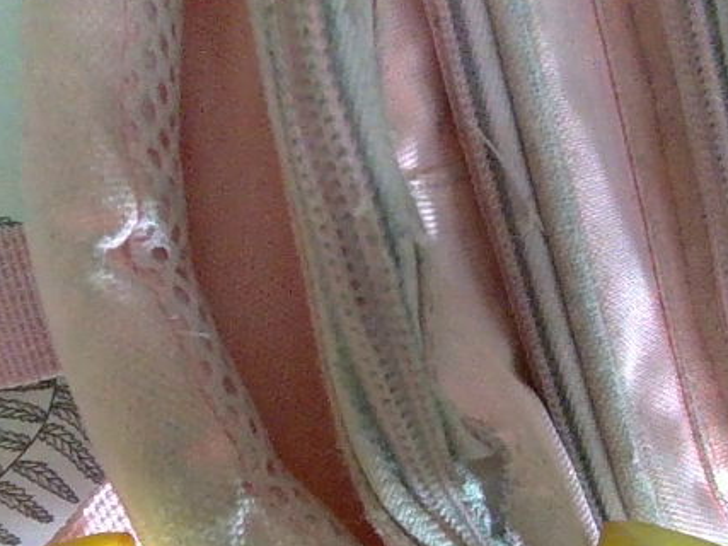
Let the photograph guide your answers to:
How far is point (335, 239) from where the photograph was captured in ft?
0.33

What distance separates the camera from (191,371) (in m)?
0.09

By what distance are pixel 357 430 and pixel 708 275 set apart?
8.0cm

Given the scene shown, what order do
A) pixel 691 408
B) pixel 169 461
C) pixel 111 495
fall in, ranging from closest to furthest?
pixel 169 461 < pixel 111 495 < pixel 691 408

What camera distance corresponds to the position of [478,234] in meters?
0.12

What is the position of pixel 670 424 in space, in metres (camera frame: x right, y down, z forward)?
(0.059, 0.029, 0.125)

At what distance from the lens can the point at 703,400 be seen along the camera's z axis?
12.8 cm

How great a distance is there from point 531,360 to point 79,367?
0.243 ft

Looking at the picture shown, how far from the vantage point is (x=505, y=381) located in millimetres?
111

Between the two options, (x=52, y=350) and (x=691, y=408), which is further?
(x=691, y=408)

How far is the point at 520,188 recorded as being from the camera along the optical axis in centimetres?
11.8

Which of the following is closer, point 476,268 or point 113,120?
point 113,120

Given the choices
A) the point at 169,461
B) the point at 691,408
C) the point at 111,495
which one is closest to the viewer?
the point at 169,461

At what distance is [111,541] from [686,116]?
0.12 meters

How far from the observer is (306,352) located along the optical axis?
10.4cm

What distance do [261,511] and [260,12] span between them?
2.81 inches

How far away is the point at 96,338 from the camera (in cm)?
8.4

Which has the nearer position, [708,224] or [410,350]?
[410,350]

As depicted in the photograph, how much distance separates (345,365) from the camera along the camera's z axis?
98 mm

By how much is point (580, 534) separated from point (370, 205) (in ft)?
0.20

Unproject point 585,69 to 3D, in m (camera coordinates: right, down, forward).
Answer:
(0.041, -0.037, 0.125)

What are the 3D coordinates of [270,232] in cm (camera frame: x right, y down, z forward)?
(-1.5, -0.6, 10.4)
